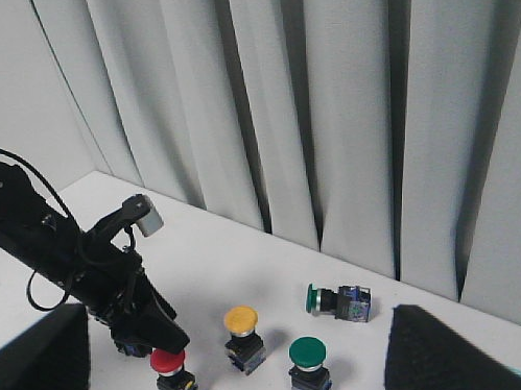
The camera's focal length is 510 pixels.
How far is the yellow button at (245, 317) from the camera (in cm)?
55.5
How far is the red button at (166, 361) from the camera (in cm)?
54.2
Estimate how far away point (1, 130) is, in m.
0.882
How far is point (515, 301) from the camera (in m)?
0.586
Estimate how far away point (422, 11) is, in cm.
45.1
